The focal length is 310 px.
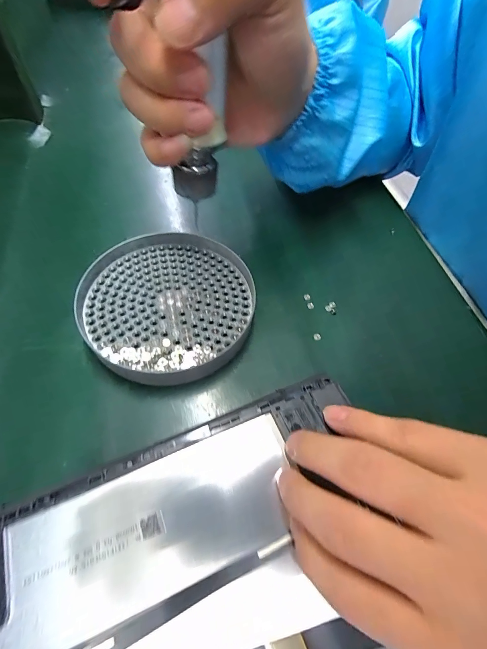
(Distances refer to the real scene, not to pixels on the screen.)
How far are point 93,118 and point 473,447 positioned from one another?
455mm

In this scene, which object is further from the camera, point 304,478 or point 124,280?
point 124,280

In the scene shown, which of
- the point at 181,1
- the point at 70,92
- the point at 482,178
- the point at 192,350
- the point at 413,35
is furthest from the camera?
the point at 70,92

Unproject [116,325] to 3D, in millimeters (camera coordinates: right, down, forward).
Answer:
(-81, 0, 201)

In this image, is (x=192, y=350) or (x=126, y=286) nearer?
(x=192, y=350)

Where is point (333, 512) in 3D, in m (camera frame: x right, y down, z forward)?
(0.034, 0.071, 0.119)

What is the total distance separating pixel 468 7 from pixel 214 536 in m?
0.330

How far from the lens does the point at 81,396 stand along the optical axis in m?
0.190

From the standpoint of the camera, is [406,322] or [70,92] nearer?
[406,322]

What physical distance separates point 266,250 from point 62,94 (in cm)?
34.2

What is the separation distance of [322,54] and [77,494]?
262 millimetres

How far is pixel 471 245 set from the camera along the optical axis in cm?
23.6

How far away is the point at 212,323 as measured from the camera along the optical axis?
0.208 metres

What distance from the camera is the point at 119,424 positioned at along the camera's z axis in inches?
7.12

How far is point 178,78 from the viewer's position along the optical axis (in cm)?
13.2

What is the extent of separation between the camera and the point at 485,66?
7.43 inches

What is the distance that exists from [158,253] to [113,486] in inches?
6.22

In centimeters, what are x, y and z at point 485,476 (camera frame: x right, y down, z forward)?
(8.6, 5.4, 11.2)

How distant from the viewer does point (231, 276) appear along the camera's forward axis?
0.230m

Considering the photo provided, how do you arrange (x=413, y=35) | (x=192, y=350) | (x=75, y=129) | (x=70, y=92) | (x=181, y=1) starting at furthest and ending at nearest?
1. (x=70, y=92)
2. (x=75, y=129)
3. (x=413, y=35)
4. (x=192, y=350)
5. (x=181, y=1)

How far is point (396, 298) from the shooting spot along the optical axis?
246 mm

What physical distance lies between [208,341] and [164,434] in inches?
2.38

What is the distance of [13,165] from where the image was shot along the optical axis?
0.292 meters
